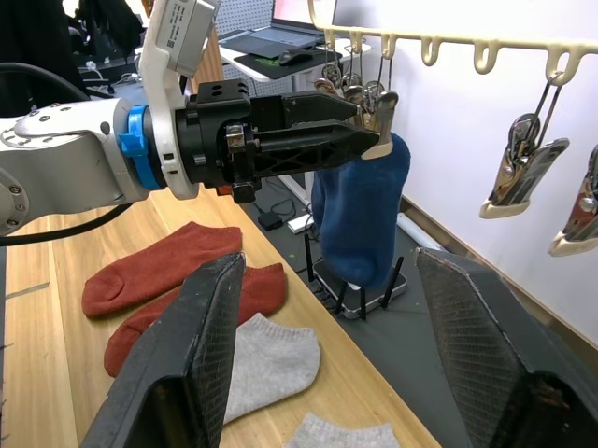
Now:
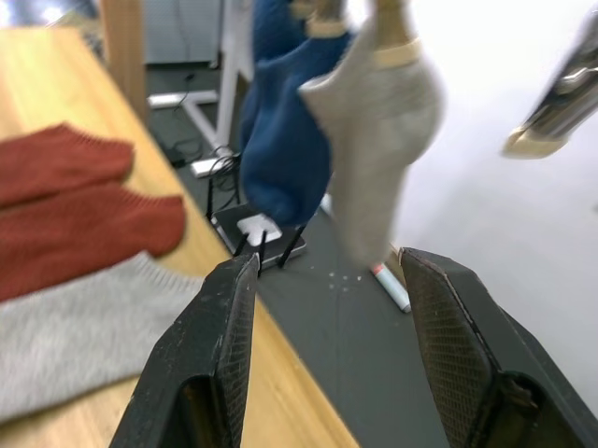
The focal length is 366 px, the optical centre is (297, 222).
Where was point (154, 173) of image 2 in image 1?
[258, 248]
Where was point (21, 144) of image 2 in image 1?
[166, 243]
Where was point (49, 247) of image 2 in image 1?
hidden
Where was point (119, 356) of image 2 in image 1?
[252, 392]
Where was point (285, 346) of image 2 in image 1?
[378, 377]
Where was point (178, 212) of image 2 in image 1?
[280, 276]
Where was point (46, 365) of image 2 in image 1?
hidden
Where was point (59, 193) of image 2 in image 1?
hidden
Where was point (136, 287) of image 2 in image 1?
[257, 340]
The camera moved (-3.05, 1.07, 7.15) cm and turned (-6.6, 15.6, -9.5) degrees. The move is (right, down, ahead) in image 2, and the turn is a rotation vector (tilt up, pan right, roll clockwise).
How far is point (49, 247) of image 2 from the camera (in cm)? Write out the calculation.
Same point in image 1: hidden, so can't triangulate
Depth ≈ 27.1 cm
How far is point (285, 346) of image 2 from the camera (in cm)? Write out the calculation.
Same point in image 1: (378, 377)
Lens distortion: small
With the camera's turn undone = (378, 377) rotated by (6.6, -15.6, 9.5) degrees = (254, 330)
Parallax in x = 254 − 285 = -31 px
Pixels from centre = 254 − 297 = -43 px
Depth = (focal length × move right − pixels from centre × move ahead) ÷ parallax = (366 × (-3.05) − (-43) × 7.15) ÷ (-31) = (-1116.3 − (-307.45)) ÷ (-31) = -808.85 ÷ (-31) = 26.1 cm
